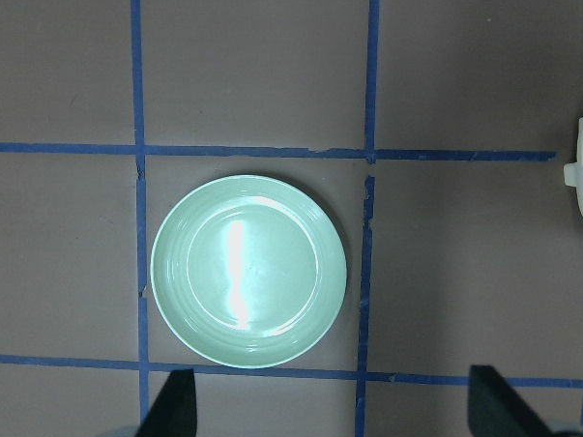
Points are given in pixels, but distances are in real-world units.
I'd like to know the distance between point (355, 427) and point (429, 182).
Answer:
about 284 millimetres
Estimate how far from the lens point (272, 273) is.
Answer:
about 482 millimetres
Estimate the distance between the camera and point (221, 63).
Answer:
about 460 millimetres
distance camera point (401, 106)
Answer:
about 455 millimetres
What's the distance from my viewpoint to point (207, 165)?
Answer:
about 475 millimetres
